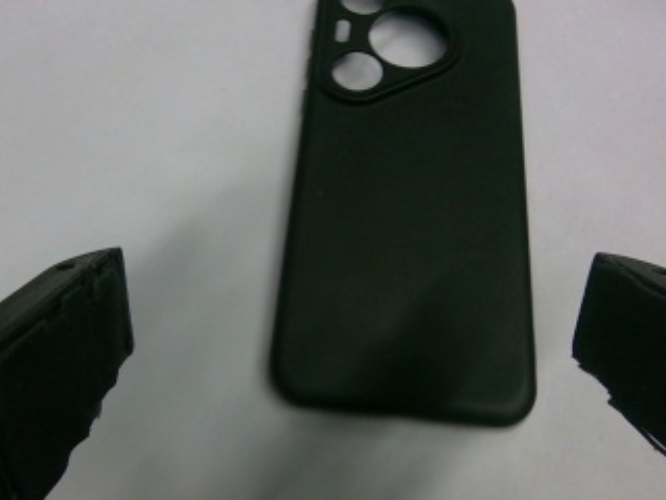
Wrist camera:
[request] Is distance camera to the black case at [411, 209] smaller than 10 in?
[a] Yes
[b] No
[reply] [a] Yes
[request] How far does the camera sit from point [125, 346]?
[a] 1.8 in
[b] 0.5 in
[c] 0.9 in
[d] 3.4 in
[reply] [d] 3.4 in
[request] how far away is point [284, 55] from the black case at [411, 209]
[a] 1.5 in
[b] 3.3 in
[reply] [b] 3.3 in
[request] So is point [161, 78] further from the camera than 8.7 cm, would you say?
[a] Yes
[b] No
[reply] [a] Yes
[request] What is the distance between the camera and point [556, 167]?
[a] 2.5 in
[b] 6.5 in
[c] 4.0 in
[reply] [b] 6.5 in
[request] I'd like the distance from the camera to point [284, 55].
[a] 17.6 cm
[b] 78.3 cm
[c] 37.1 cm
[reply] [a] 17.6 cm
